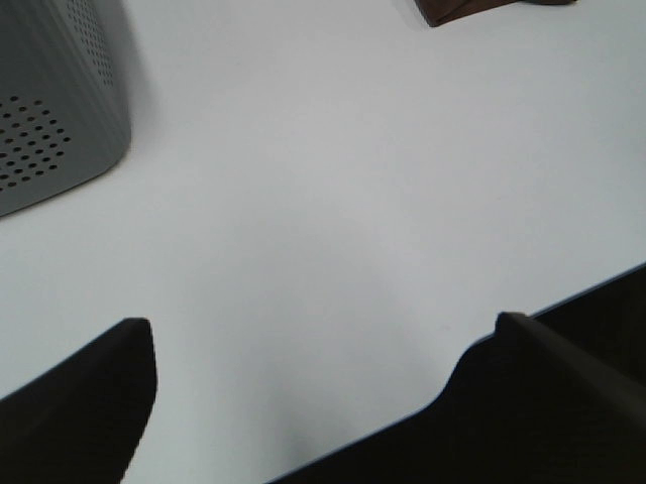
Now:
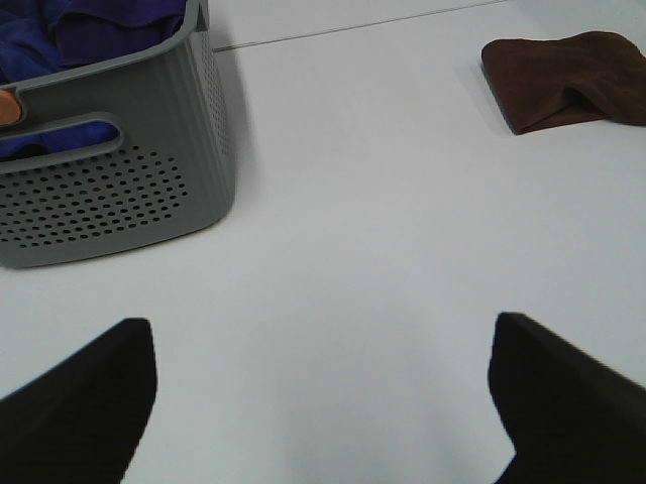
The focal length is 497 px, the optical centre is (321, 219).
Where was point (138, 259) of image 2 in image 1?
[29, 220]
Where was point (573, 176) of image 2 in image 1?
[493, 70]
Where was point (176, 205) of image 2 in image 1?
[59, 153]
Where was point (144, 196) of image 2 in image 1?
[17, 149]
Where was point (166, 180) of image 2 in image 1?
[39, 128]
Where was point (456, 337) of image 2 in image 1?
[389, 258]
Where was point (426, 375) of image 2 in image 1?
[363, 302]
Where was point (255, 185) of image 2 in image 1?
[153, 115]
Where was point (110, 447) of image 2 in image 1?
on the gripper
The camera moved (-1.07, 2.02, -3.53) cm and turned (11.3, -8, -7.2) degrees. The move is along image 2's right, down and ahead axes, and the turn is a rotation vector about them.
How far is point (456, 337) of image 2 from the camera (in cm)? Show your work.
Same point in image 1: (389, 258)
Lens distortion: small
Corrected for the turn = (389, 258) rotated by (-11.3, 8, 7.2) degrees = (453, 376)
Disparity in y = 376 - 337 = 39 px
Pixels from centre = 376 - 219 = 157 px
Depth = (focal length × move down - pixels from centre × move ahead) / disparity = (497 × 2.02 - 157 × (-3.53)) / 39 = (1003.94 - (-554.21)) / 39 = 1558.15 / 39 = 40.0 cm
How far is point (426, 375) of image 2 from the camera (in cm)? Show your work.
Same point in image 1: (363, 302)
Lens distortion: small
Corrected for the turn = (363, 302) rotated by (-11.3, 8, 7.2) degrees = (420, 420)
Disparity in y = 420 - 375 = 45 px
Pixels from centre = 420 - 219 = 201 px
Depth = (focal length × move down - pixels from centre × move ahead) / disparity = (497 × 2.02 - 201 × (-3.53)) / 45 = (1003.94 - (-709.53)) / 45 = 1713.47 / 45 = 38.1 cm
